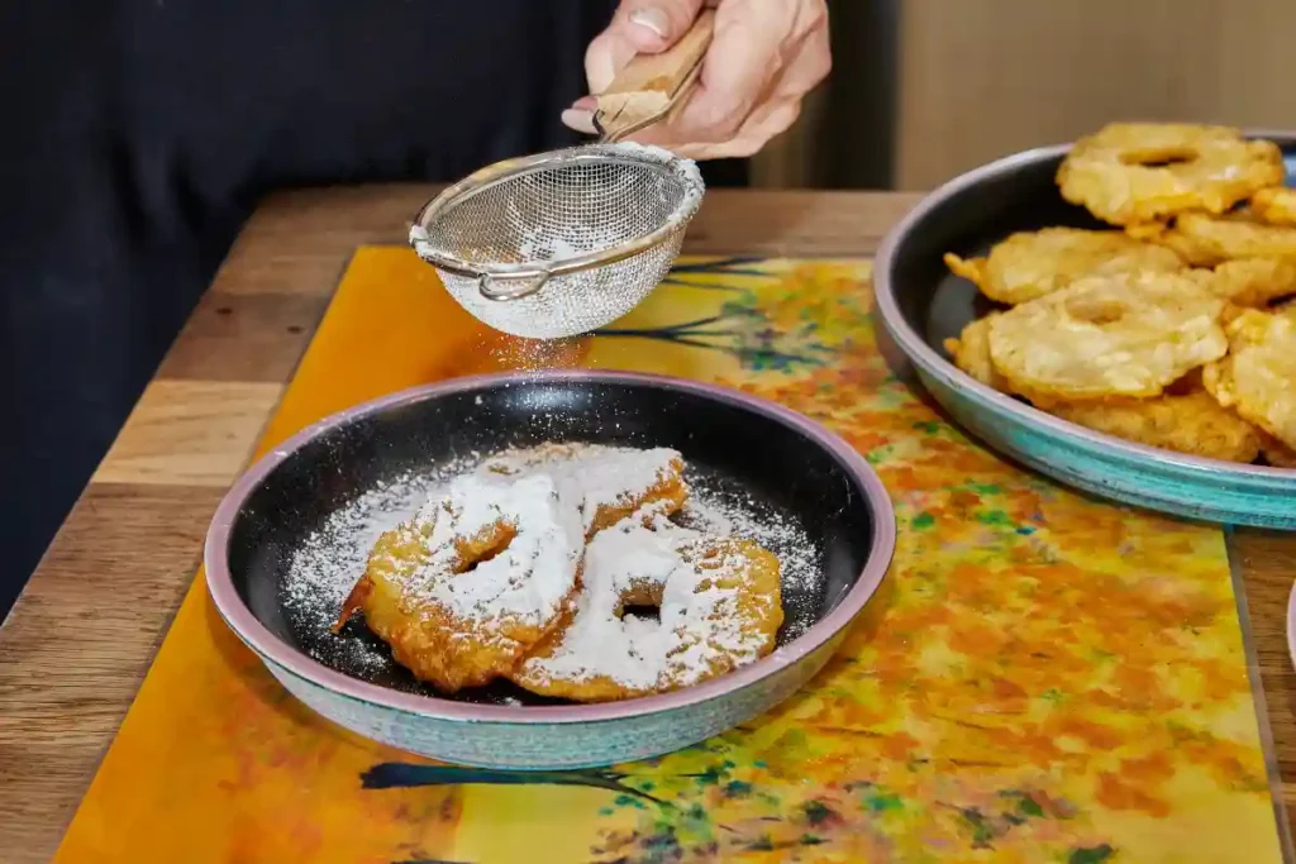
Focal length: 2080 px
Between the wooden sieve handle @ (653, 82) and point (1218, 568), the more distant from the lens is the wooden sieve handle @ (653, 82).
Depth-wise, the sieve metal rim @ (539, 165) exceeds the golden fried batter @ (689, 621) by 15 centimeters.
Of the metal mesh sieve and point (539, 568), the one in front from the camera's view is point (539, 568).
The z-distance from the camera to point (275, 232) is 74 centimeters.
The straight-line distance between the wooden sieve handle @ (653, 82) and the golden fried batter @ (689, 621) is 21 centimeters.
The photo places point (105, 161) at a depth of 73 centimeters.
